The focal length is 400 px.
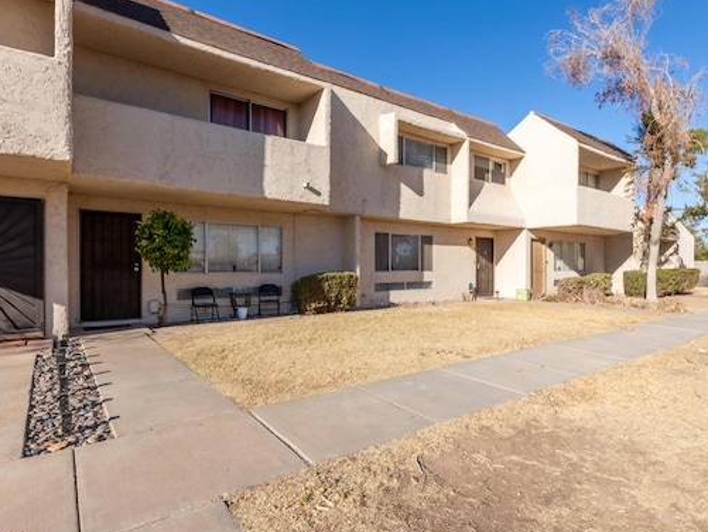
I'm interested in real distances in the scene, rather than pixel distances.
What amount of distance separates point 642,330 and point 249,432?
9.65 m

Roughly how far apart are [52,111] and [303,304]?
7084mm

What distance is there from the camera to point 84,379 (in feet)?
18.3

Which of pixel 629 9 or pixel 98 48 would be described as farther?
pixel 629 9

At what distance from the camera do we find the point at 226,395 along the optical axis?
4.89m

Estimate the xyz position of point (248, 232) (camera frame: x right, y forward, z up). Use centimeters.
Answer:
(-302, 1174, 96)

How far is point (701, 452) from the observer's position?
3.34 metres

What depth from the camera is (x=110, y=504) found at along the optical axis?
9.01 feet

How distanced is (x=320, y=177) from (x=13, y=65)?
242 inches

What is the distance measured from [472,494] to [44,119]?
26.4ft

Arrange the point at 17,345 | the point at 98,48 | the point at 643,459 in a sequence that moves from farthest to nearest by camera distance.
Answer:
the point at 98,48, the point at 17,345, the point at 643,459

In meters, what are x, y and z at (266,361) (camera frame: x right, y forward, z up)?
(-1.37, 6.47, -1.52)

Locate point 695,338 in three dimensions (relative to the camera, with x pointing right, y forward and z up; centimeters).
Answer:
(752, 824, -160)

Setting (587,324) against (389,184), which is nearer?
(587,324)

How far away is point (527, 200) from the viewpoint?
16.8 m

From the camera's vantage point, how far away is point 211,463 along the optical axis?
3.25m

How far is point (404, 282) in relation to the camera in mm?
14846

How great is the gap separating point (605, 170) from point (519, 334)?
15.6 meters

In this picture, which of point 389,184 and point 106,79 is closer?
point 106,79

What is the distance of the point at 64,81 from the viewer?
690 cm

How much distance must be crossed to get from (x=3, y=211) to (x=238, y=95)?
19.4ft

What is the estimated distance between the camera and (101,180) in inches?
329

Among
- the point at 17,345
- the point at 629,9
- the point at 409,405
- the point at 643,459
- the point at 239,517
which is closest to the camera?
the point at 239,517
